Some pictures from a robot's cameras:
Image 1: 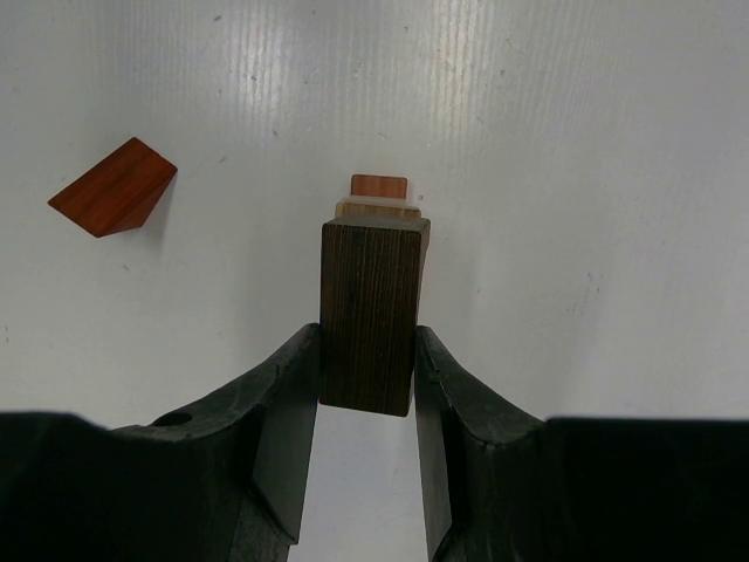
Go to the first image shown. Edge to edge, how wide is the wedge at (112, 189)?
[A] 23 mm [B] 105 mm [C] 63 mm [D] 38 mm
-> D
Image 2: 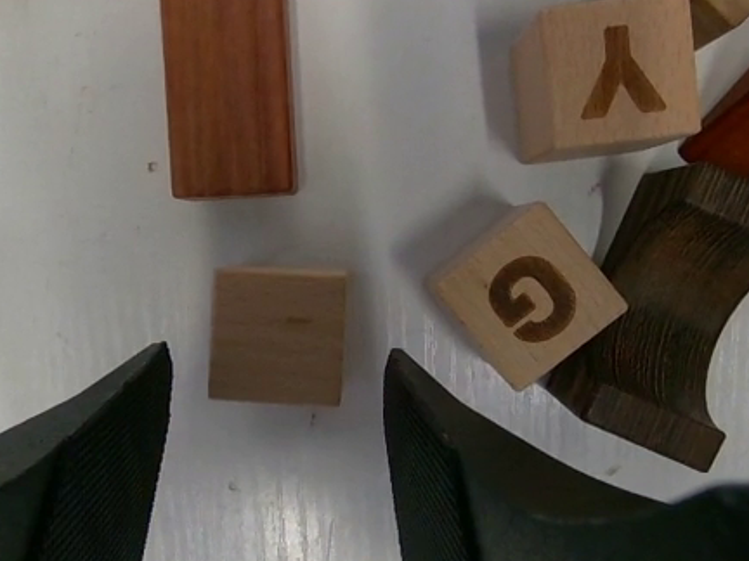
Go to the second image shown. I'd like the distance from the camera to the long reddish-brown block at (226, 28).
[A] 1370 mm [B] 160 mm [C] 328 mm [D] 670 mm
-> B
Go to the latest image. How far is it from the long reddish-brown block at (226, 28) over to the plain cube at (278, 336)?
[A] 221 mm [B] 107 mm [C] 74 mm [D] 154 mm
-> C
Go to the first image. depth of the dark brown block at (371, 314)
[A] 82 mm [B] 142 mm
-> B
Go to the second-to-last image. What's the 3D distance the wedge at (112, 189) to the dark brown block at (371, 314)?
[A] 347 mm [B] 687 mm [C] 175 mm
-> C
